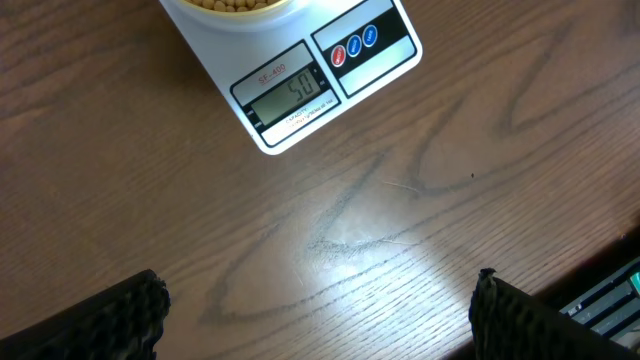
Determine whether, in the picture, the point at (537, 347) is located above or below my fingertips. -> below
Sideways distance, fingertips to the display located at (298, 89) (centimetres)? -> 1.8 centimetres left
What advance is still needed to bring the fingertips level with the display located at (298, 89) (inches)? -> 7.2 inches
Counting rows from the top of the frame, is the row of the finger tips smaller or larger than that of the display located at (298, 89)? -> larger
